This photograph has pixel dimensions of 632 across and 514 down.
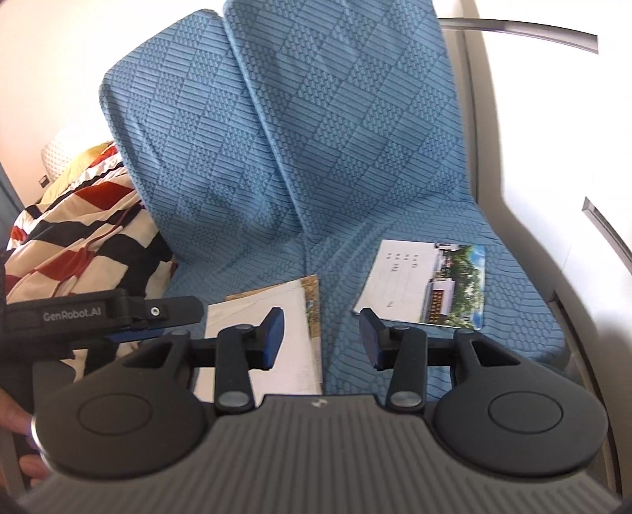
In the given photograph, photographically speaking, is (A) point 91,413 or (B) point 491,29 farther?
(B) point 491,29

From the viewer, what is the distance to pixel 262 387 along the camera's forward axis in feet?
1.159

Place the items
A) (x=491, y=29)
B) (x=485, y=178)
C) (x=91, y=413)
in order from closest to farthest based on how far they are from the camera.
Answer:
1. (x=91, y=413)
2. (x=491, y=29)
3. (x=485, y=178)

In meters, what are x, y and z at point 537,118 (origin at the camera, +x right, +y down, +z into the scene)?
(0.324, -0.198, 0.322)

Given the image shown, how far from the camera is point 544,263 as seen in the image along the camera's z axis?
0.435 meters

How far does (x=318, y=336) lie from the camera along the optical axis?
1.351 ft

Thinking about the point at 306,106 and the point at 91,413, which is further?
the point at 306,106

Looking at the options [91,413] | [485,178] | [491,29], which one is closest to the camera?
[91,413]

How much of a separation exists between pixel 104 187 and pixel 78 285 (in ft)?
1.102

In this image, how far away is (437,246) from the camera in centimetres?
47.5

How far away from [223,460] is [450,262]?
45.8 centimetres

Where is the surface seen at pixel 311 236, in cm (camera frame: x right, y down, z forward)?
(-2.0, -2.8, 58.0)

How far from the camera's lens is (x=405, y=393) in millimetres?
59

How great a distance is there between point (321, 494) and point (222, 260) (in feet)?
2.080

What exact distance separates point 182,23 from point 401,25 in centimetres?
37.3

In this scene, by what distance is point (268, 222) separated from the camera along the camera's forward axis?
0.591m

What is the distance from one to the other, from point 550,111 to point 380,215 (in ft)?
1.219

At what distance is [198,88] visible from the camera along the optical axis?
44.0 centimetres

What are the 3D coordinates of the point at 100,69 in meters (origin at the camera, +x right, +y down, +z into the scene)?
(-1.263, -1.030, 1.093)

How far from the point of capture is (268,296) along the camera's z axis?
1.579 feet

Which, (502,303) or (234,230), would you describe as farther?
(234,230)

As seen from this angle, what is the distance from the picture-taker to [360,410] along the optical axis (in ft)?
0.179

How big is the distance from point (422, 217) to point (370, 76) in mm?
276
